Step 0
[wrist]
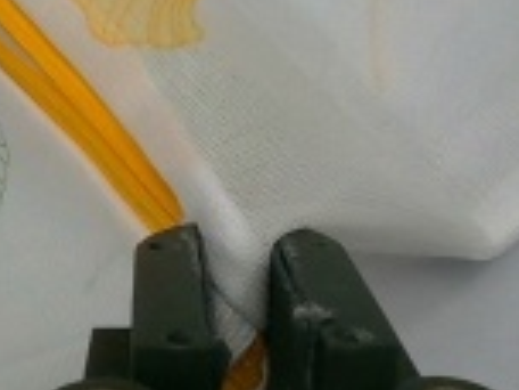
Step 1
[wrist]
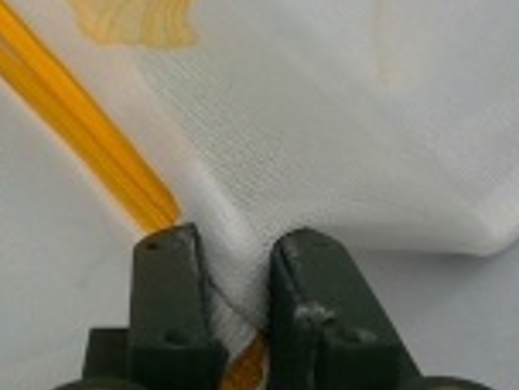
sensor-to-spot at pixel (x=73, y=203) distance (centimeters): 16.3
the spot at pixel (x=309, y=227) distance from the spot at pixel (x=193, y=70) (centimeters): 4.8
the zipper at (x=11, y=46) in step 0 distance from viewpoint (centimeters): 16.1
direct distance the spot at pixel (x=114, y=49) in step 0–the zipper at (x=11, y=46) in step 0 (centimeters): 3.2
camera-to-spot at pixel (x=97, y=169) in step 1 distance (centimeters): 15.1
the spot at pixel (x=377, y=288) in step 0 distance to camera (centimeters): 14.4
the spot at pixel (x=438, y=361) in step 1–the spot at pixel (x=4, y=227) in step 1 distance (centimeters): 9.7
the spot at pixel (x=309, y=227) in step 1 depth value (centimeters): 11.1
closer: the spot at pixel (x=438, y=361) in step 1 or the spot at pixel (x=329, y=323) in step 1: spot at pixel (x=329, y=323) in step 1
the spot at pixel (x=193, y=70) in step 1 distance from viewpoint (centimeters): 14.5
